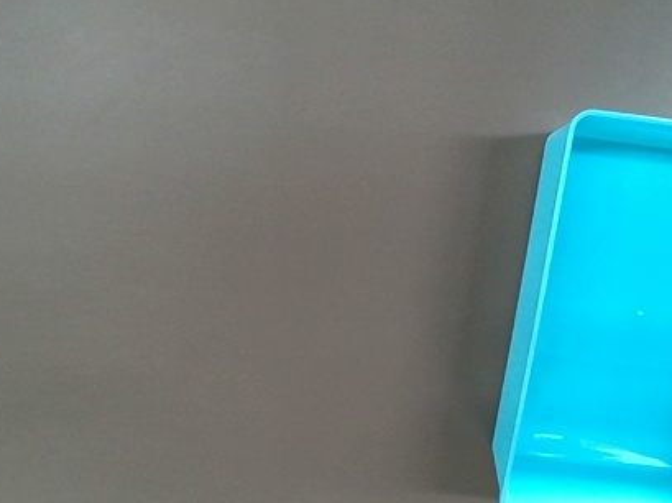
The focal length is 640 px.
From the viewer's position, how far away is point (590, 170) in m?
0.54

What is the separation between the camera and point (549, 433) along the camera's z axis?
58.1 centimetres

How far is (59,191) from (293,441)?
309 mm

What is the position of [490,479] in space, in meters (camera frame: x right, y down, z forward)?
(0.149, 0.220, 0.591)

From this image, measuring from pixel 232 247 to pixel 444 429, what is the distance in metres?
0.26

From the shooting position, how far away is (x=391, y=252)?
1.859 feet

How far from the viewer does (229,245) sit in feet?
1.89

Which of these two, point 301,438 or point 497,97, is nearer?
point 497,97

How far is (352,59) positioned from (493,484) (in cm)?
41.1

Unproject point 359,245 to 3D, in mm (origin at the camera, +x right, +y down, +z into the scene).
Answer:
(21, -4, 568)

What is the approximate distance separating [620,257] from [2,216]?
55.2cm

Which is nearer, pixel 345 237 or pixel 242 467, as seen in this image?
pixel 345 237

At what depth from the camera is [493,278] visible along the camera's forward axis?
1.849 feet

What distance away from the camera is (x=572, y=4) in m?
0.53

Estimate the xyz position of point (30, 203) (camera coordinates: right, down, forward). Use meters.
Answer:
(-0.270, -0.042, 0.583)

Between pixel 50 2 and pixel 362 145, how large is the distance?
0.28 m

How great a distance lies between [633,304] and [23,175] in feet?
1.82

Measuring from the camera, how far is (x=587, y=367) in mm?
570

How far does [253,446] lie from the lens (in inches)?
23.73

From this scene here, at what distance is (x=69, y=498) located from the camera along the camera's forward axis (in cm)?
62.4

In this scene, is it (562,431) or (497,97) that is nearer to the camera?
(497,97)
